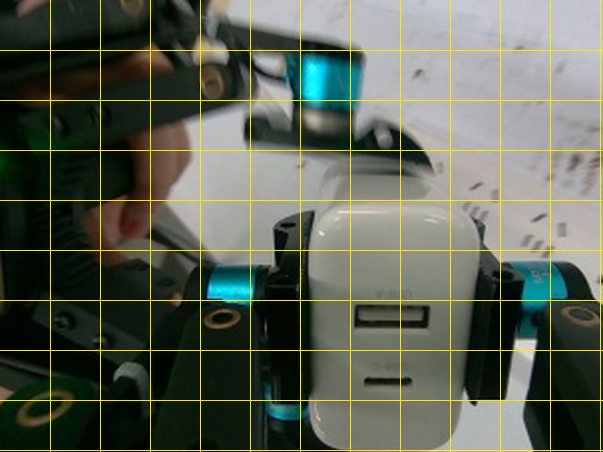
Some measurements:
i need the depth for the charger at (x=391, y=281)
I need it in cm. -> Approximately 7.8 centimetres.
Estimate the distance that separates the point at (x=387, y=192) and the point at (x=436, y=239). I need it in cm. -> About 1.4 centimetres, straight-line.
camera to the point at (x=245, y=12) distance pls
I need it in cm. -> Looks like 49.4 centimetres.
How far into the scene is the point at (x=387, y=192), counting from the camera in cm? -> I'd estimate 8.2 centimetres.
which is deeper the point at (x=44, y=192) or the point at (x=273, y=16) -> The point at (x=273, y=16), I'd say.
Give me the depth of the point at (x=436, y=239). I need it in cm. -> The point at (x=436, y=239) sits about 7.5 centimetres away.
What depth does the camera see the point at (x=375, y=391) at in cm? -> Maybe 8.5 centimetres.
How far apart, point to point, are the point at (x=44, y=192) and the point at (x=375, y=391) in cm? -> 9.7 centimetres or so.
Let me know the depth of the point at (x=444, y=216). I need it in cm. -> 7.5 centimetres, roughly.
